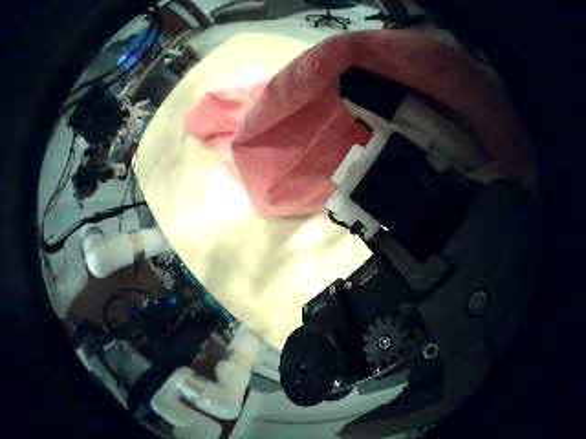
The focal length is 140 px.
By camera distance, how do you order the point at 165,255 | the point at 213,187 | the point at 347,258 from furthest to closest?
the point at 165,255 → the point at 213,187 → the point at 347,258

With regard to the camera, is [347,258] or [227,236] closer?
[347,258]

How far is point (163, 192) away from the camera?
337mm

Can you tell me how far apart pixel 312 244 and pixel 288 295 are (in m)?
0.139

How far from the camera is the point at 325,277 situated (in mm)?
282

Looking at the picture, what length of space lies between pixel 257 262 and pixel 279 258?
5.4 centimetres

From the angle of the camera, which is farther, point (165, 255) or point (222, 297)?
point (165, 255)

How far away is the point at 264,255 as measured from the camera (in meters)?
0.299

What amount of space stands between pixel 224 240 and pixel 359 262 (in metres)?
0.312

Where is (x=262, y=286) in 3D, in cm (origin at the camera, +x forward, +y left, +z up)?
(30.7, 6.2, -16.8)

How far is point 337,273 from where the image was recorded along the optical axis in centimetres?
27.6

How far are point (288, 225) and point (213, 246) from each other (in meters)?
0.200

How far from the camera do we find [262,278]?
0.305m

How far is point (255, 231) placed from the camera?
297 millimetres

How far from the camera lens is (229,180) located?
29.7 centimetres

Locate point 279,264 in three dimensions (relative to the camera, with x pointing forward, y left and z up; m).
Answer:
(0.295, 0.020, -0.106)

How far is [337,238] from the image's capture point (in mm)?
271

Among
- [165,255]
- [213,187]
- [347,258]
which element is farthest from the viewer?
[165,255]

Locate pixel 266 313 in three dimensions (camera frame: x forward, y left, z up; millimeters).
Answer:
(313, 58, -256)

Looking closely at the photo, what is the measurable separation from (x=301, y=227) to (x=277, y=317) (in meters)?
0.248

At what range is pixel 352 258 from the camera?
269 mm

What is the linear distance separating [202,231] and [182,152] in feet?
0.782

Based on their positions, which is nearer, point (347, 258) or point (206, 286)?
point (347, 258)
